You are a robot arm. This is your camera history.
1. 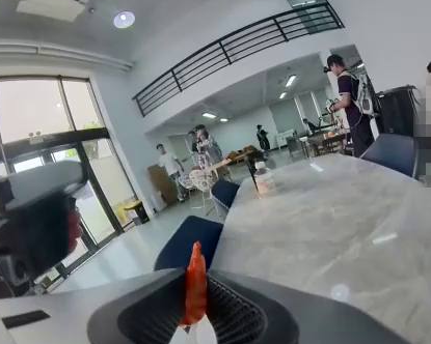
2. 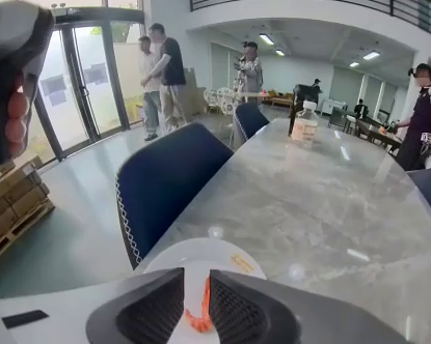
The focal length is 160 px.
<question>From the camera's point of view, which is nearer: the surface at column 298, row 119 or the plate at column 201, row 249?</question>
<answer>The plate at column 201, row 249 sits closer.</answer>
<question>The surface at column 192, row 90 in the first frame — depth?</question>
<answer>I'd say 4.12 m.</answer>
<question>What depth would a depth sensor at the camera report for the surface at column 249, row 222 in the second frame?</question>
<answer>It's about 0.25 m away.</answer>
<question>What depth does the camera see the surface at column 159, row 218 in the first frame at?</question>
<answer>The camera is 3.66 m from the surface at column 159, row 218 in the first frame.</answer>
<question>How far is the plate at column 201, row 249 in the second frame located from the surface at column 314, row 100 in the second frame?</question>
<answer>~0.59 m</answer>
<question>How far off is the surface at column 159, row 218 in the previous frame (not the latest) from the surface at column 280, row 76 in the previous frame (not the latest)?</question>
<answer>They're about 5.29 m apart.</answer>
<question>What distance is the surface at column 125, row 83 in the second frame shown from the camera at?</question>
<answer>Close to 3.07 m.</answer>
